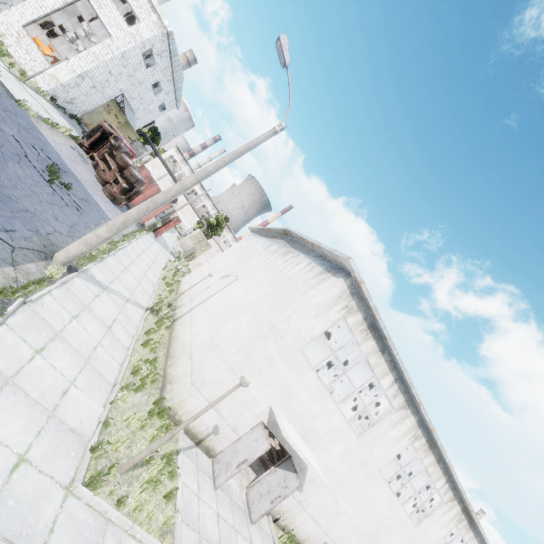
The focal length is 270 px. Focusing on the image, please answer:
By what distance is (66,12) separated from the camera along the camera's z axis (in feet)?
109

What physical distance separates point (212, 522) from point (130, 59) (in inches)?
1231

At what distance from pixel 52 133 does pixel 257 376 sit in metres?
19.7

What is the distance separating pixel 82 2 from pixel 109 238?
144ft

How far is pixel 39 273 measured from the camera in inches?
301

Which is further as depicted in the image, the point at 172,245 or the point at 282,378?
the point at 172,245

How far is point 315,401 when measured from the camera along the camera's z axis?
10.7 metres

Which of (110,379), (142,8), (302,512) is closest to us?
(110,379)

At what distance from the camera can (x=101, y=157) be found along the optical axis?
70.7 feet

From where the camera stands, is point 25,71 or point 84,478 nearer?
point 84,478

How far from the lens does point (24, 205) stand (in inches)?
357

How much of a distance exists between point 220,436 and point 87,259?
800cm

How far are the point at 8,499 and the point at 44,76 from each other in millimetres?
28104

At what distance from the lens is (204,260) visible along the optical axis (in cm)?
3403

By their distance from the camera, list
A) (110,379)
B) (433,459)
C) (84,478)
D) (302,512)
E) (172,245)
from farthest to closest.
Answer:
(172,245), (433,459), (302,512), (110,379), (84,478)

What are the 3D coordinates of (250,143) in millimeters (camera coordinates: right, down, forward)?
(-761, -4524, 9555)

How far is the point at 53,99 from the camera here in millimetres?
21953

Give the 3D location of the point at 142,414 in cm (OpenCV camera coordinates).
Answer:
(-363, 399, 762)

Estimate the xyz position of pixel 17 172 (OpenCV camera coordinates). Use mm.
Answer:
(-9345, -3635, 9984)

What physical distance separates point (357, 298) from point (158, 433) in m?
7.71

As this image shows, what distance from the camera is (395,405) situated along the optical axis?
1204 cm

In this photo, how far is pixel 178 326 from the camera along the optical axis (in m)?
14.3

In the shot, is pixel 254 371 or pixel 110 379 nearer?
pixel 110 379
